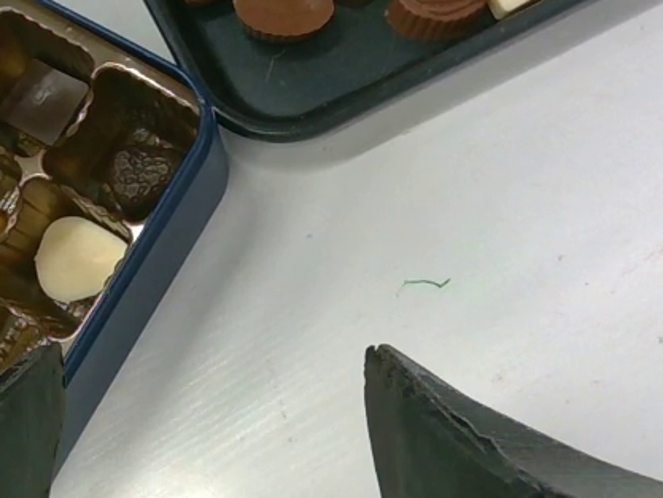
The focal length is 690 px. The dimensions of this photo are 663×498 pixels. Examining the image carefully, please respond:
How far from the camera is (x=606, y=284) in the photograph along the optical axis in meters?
0.269

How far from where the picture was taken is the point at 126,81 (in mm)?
225

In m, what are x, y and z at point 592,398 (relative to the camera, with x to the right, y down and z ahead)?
(0.091, 0.054, 0.261)

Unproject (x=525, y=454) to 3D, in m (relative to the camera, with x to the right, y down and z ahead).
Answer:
(0.024, 0.026, 0.090)

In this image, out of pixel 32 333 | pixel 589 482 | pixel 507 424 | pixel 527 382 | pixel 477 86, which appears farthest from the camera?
pixel 477 86

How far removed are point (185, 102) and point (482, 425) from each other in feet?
0.502

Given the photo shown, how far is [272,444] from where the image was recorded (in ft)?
0.819

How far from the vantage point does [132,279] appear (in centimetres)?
20.4

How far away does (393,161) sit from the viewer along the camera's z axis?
273mm

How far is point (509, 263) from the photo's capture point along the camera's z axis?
0.880ft

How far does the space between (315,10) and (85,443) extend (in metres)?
0.184

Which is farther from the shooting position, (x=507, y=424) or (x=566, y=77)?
(x=566, y=77)

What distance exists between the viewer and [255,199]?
0.874ft

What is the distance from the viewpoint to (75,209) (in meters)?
0.232

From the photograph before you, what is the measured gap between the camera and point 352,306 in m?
0.261

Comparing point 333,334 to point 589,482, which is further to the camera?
point 333,334

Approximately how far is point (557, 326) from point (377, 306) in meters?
0.065

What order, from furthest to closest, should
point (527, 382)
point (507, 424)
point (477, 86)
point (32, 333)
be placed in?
point (477, 86) → point (527, 382) → point (32, 333) → point (507, 424)

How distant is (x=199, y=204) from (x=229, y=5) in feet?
0.300

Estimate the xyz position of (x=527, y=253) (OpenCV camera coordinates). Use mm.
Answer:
(71, 2, 269)

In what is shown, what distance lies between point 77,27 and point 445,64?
12.8cm

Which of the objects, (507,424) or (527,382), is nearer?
(507,424)
